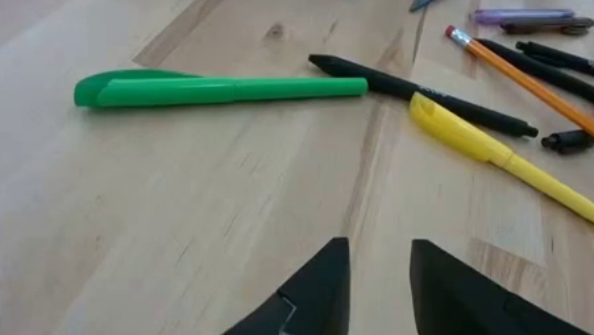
how far apart the spot at pixel (499, 133) and the green pen at (221, 89)
(Unit: centimeters) Round it. Write numbers in words.
Answer: sixteen centimetres
Does the green pen at (221, 89) fall at a range of less than 50 centimetres from the camera?
Answer: yes
How big is the depth gap between the spot at pixel (419, 222) and the spot at pixel (45, 232), in centimeters? Round it. Write numbers in words.
Answer: four centimetres
Is the distance from the camera to the spot at pixel (590, 169) greater than the distance to the spot at pixel (75, 185)?
Answer: yes
How much distance separates the camera from the spot at pixel (499, 133), in centimeters? Round it. Write numbers in words.
Answer: twenty-five centimetres
Any idea how far the spot at pixel (1, 42) is from the spot at pixel (419, 222), in centimeters? Round it. Write numbers in words.
Answer: twenty centimetres
distance from camera to the spot at pixel (1, 42), in centimeters? Round it. Write numbers in words.
Answer: twenty centimetres
